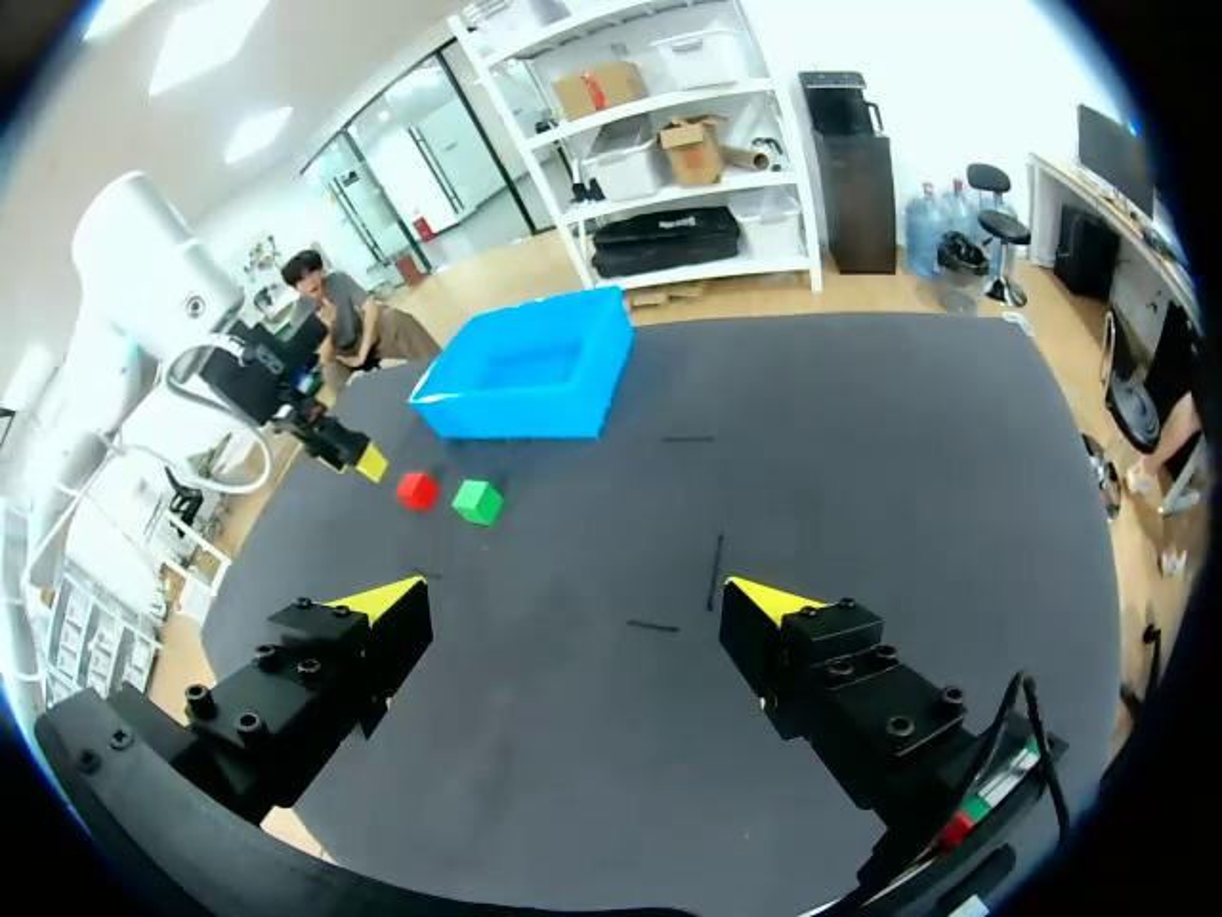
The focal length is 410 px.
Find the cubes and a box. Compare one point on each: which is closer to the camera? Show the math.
Cubes: at (474, 503), depth: about 35.3 cm
Box: at (526, 373), depth: about 50.7 cm
Comparison: 35.3 < 50.7
Closer to the camera: cubes
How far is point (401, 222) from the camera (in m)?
3.46
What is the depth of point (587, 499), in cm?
34.6
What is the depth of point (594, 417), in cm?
37.8
